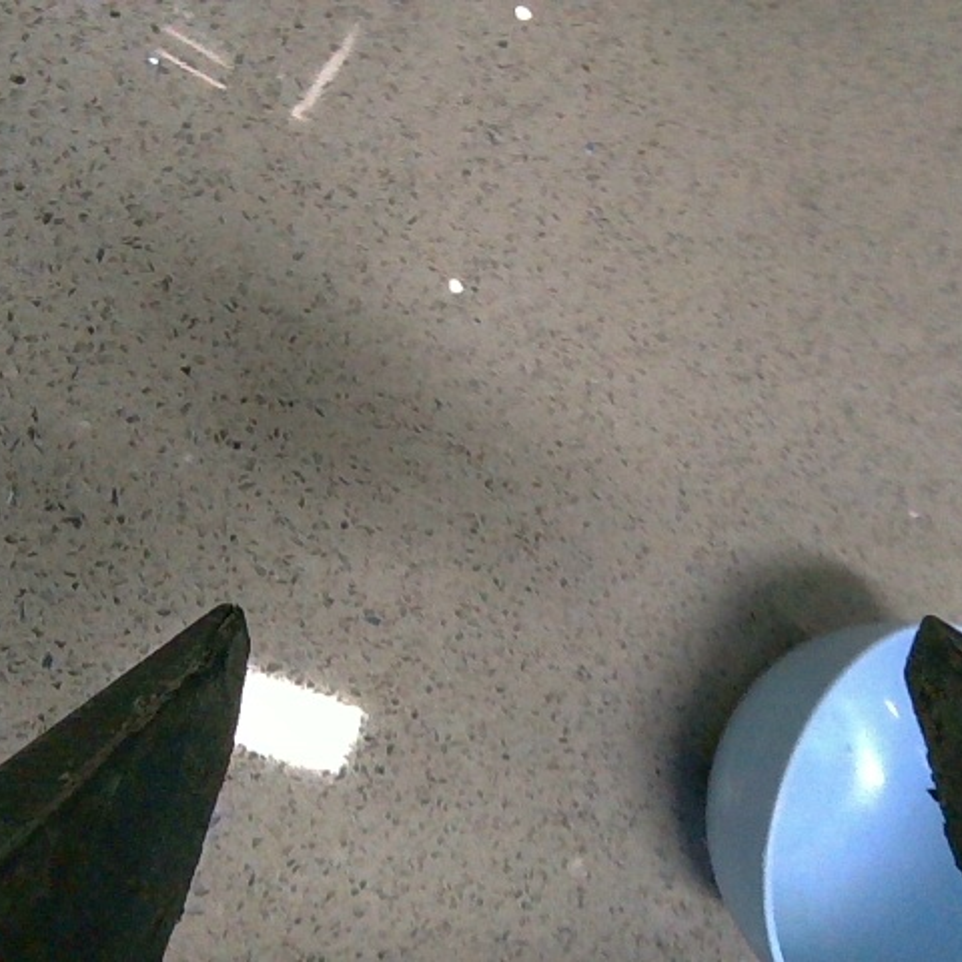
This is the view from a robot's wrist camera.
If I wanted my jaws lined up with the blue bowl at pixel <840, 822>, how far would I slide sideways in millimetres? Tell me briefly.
118 mm to the right, approximately.
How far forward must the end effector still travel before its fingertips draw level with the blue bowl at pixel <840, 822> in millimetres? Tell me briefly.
It's 116 mm.
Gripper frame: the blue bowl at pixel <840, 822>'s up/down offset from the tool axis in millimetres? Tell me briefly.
I'd say 188 mm down.
